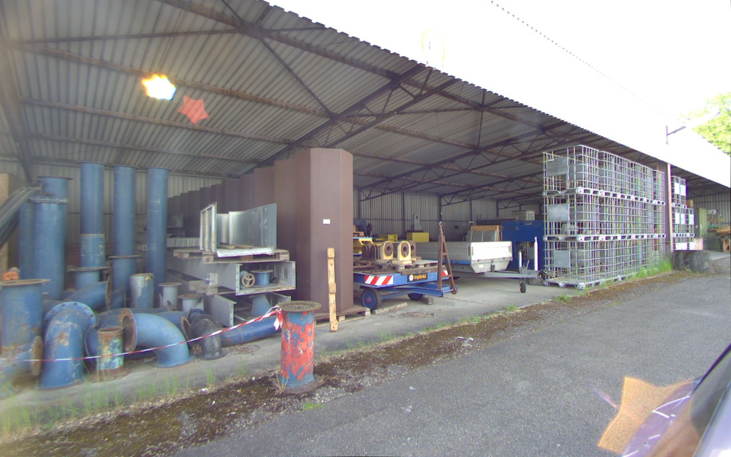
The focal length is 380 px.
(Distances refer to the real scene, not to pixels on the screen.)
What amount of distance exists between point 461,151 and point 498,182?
32.6 ft

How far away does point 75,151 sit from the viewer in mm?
13518

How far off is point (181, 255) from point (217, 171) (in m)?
10.9

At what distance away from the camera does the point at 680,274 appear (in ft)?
39.5

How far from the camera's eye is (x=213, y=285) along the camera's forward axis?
5635 mm

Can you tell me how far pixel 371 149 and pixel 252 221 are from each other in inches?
409

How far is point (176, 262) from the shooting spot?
794 cm

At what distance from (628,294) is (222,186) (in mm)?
9791

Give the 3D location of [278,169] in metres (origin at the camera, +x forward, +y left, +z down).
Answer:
(6.87, 1.48, -0.96)

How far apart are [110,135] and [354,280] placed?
1044 cm

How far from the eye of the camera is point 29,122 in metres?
10.9

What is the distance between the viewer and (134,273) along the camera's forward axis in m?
5.95

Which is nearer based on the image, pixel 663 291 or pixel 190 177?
pixel 663 291

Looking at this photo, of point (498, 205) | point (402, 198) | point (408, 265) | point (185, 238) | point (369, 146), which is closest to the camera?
point (408, 265)

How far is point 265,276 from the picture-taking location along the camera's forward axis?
18.0 ft

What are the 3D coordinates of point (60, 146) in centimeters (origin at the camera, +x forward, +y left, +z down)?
(1301, 1033, -256)

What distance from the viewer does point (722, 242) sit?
26.3 metres

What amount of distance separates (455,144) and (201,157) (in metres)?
10.7

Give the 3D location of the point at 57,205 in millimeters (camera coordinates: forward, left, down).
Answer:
(5098, 4088, -245)

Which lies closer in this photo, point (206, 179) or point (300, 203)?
point (300, 203)

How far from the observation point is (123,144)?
1302 cm

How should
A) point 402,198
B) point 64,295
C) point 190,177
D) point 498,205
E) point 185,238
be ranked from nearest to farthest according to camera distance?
point 64,295
point 185,238
point 190,177
point 402,198
point 498,205

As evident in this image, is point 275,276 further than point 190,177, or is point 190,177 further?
point 190,177
